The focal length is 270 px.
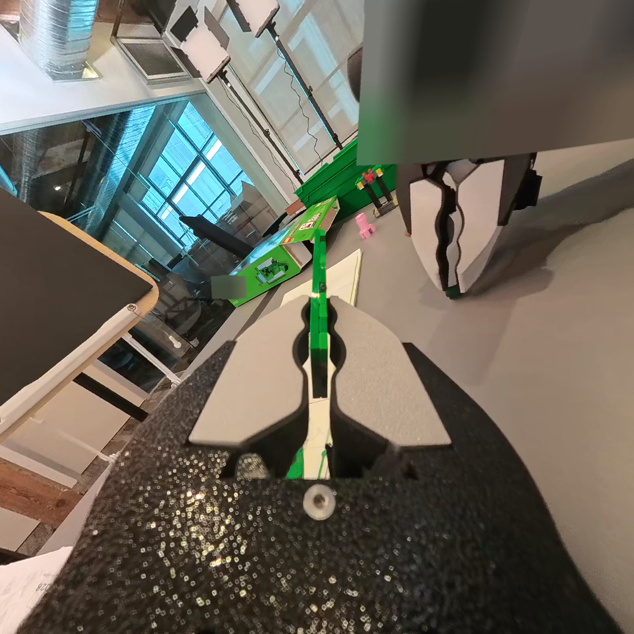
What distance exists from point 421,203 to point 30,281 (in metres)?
0.506

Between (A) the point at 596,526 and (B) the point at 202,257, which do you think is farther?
(B) the point at 202,257

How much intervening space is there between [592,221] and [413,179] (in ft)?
0.444

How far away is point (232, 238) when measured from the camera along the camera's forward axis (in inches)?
56.15

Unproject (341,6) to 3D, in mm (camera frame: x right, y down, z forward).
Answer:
(274, -3514, 3006)

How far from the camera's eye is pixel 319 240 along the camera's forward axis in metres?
0.159

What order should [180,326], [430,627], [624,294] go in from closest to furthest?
[430,627] → [624,294] → [180,326]

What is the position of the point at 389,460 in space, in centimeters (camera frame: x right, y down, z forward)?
(1.6, 3.2, 6.0)

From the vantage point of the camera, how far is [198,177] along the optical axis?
4.953m

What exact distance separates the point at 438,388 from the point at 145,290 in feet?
1.625

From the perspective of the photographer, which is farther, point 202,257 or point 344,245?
point 202,257

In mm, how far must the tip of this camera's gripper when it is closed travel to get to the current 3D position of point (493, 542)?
114

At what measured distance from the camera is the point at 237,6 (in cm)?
157.7

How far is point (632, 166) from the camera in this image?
21.4 cm

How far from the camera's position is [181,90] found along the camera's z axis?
3.353 meters

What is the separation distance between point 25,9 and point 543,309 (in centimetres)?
374.1

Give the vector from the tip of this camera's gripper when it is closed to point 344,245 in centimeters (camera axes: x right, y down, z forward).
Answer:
(5.6, -13.7, 39.7)

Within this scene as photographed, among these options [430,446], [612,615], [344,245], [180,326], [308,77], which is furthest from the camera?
[308,77]

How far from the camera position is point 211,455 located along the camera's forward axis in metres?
0.061

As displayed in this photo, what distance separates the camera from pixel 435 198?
0.207m

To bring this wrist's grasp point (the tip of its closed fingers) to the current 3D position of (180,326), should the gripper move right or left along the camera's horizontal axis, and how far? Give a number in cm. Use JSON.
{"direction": "left", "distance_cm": 147.5}

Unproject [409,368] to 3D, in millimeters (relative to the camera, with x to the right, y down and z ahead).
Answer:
(30, 16, 85)

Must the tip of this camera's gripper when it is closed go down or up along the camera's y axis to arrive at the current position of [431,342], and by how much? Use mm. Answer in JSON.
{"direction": "down", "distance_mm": 29}

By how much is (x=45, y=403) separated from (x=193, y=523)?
1.389ft

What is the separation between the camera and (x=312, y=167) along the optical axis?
168.34 inches

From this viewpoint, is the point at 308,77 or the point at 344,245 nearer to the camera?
the point at 344,245

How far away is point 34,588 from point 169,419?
33.6cm
